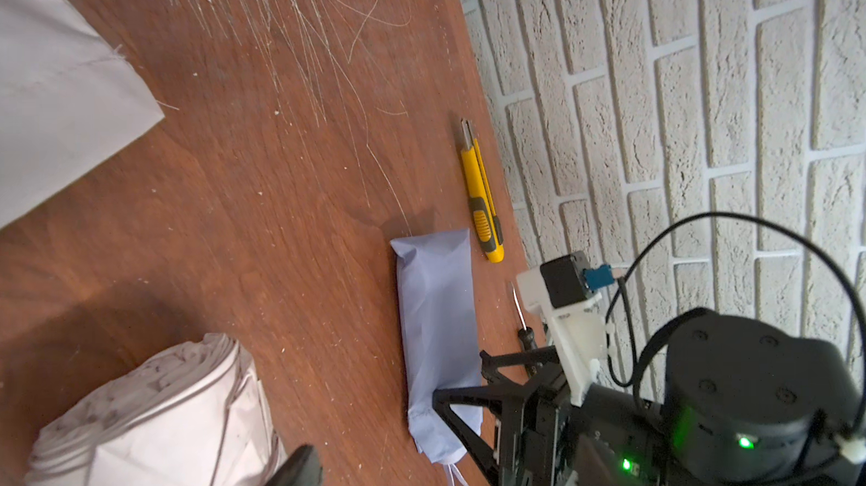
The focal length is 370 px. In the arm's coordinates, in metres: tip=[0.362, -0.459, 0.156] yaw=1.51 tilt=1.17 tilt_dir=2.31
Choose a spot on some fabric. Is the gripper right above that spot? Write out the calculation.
Fabric: pixel (155, 458)
Spot straight below the gripper: (249, 419)
Gap right in the image ~ -0.029 m
Gap up in the image ~ -0.007 m
Image right, in the arm's axes = (cos(yaw), sin(yaw)) = (cos(1.51), sin(1.51)) = (0.061, 0.998)
Image up, in the arm's axes = (-sin(yaw), cos(yaw)) = (-0.998, 0.061)
Move = gap right * image right + gap up * image up = -0.029 * (0.061, 0.998) + (-0.007) * (-0.998, 0.061) = (0.005, -0.029) m
Goal = tip + move = (0.362, -0.459) + (0.005, -0.029) = (0.367, -0.488) m
Distance to move = sqrt(0.005**2 + (-0.029)**2) = 0.029 m
Lined up (within 0.02 m)? 0.029 >= 0.02, so no
